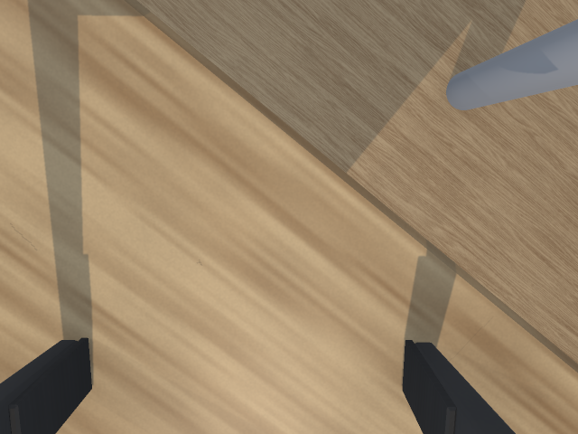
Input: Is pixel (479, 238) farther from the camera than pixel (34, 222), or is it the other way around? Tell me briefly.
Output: Of the pair pixel (479, 238) and pixel (34, 222), the one farther out is pixel (479, 238).
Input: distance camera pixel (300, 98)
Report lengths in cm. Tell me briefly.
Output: The z-distance from the camera to pixel (300, 98) is 98.1 centimeters.
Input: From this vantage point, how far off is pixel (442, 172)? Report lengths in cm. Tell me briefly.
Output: Pixel (442, 172) sits 101.2 centimeters from the camera.
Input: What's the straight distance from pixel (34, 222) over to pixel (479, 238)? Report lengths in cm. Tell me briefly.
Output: The segment joining pixel (34, 222) and pixel (479, 238) has a length of 108.6 centimeters.
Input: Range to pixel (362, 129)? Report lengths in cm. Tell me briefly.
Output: Pixel (362, 129) lies at roughly 99.4 centimeters from the camera.
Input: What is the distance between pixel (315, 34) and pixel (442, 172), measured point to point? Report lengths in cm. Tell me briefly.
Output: Between pixel (315, 34) and pixel (442, 172), the distance is 45.3 centimeters.
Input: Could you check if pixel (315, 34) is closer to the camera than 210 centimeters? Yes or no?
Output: Yes
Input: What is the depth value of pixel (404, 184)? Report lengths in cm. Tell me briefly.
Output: The distance from the camera to pixel (404, 184) is 101.6 centimeters.
